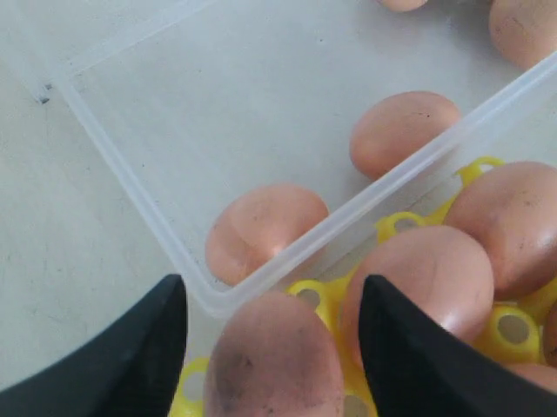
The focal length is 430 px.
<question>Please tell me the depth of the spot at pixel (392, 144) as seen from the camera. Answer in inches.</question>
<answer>8.0 in</answer>
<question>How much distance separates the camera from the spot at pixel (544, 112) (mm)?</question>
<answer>252 mm</answer>
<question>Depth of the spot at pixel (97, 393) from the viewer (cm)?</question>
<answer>6.5 cm</answer>
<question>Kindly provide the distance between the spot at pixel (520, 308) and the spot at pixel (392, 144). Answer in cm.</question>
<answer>8.7 cm</answer>
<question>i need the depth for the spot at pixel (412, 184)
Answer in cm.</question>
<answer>21.2 cm</answer>
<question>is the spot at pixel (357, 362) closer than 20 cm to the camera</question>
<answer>Yes</answer>
